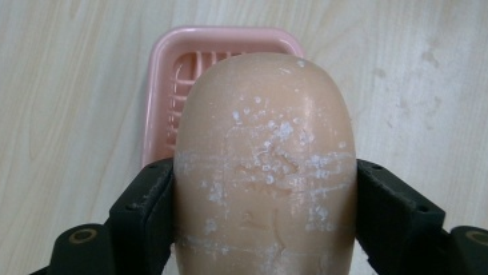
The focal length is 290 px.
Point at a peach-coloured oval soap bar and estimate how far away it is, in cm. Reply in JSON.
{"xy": [266, 156], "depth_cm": 7.3}
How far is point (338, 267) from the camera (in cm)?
8.0
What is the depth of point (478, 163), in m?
0.174
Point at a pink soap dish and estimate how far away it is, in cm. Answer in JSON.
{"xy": [191, 47], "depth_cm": 16.5}
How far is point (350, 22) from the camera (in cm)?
18.5
